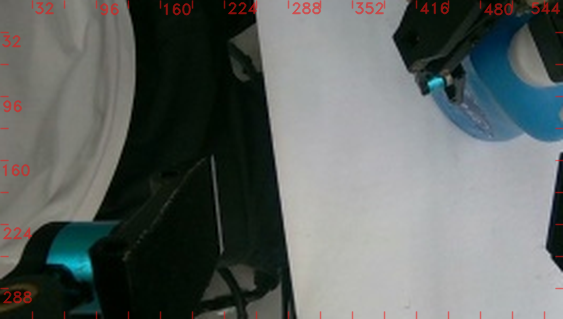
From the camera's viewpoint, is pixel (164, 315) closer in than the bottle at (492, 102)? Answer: yes
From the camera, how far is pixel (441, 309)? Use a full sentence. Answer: Relative to the camera, pixel (441, 309) sits at a depth of 399 mm.
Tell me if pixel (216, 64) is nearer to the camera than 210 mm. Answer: no
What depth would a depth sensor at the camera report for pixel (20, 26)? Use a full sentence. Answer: From the look of it, pixel (20, 26) is 330 mm from the camera.
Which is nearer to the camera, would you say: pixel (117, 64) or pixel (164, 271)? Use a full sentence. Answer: Of pixel (117, 64) and pixel (164, 271), the shallower in depth is pixel (164, 271).
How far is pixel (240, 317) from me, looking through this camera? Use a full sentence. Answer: The estimated depth of pixel (240, 317) from the camera is 1100 mm.
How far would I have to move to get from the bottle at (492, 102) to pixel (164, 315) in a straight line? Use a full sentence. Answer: distance from the bottle at (492, 102) to pixel (164, 315) is roughly 221 mm
